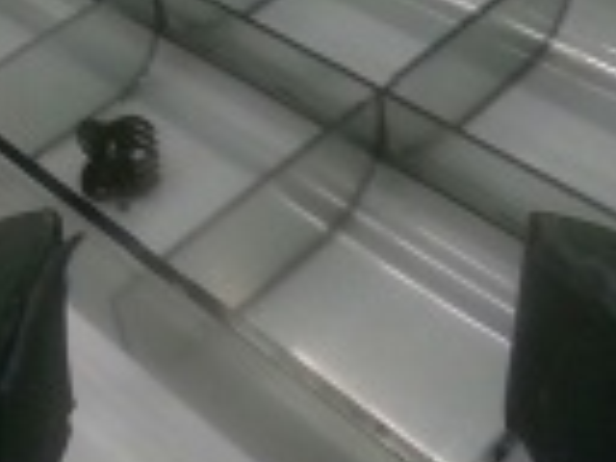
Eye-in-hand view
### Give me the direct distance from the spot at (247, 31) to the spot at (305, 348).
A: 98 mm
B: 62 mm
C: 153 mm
B

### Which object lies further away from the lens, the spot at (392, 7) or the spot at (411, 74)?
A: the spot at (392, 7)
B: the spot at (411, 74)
A

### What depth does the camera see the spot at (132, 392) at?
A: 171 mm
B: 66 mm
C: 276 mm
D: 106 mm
A

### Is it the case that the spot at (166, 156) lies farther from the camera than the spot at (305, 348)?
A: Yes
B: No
A

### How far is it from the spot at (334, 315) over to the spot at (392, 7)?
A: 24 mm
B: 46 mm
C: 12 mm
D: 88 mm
D

